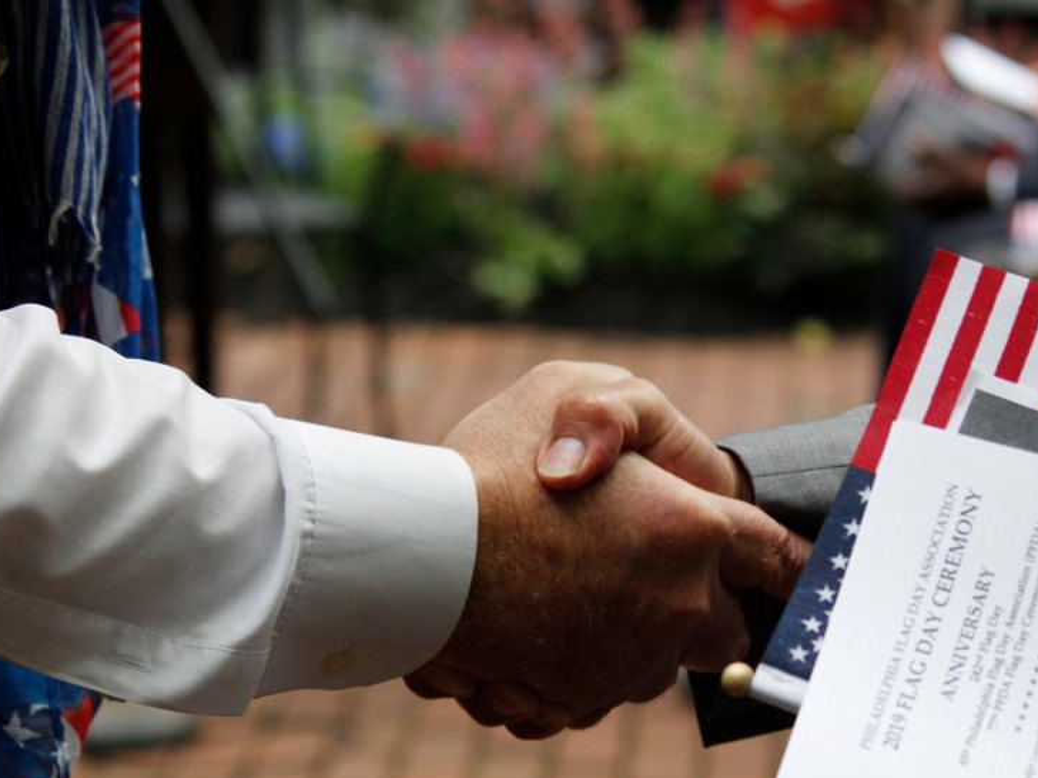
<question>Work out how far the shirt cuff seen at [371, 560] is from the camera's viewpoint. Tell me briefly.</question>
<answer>It's about 82.6 cm away.</answer>
